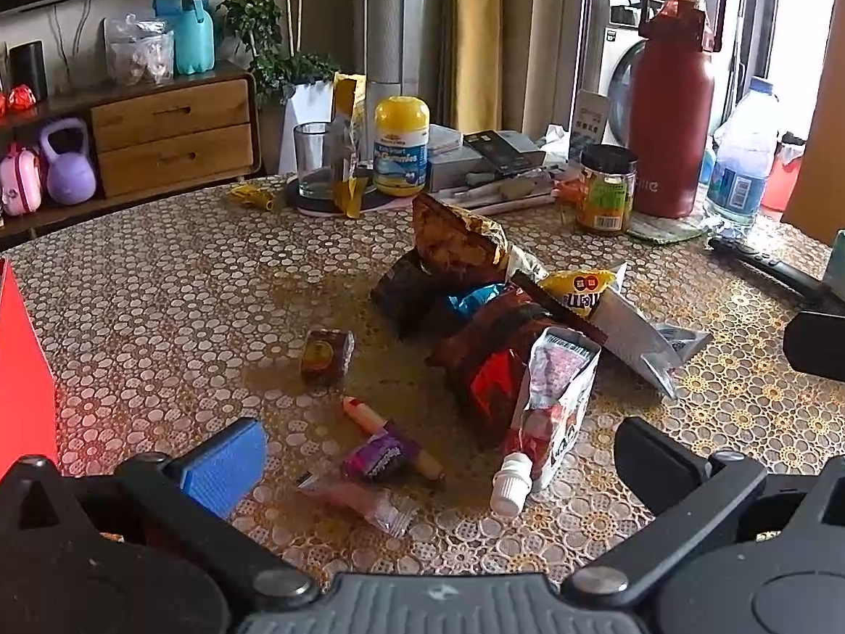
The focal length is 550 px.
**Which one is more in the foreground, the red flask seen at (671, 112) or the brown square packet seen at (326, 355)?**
The brown square packet is closer.

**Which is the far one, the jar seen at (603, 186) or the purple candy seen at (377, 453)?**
The jar.

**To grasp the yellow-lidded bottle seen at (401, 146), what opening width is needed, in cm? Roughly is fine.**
I'd put it at 6 centimeters.

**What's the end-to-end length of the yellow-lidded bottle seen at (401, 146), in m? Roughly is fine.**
0.11 meters end to end.

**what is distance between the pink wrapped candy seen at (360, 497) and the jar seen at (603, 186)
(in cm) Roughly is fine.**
Looks like 40 centimeters.

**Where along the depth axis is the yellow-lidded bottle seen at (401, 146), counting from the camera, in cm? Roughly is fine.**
It's 57 centimeters away.

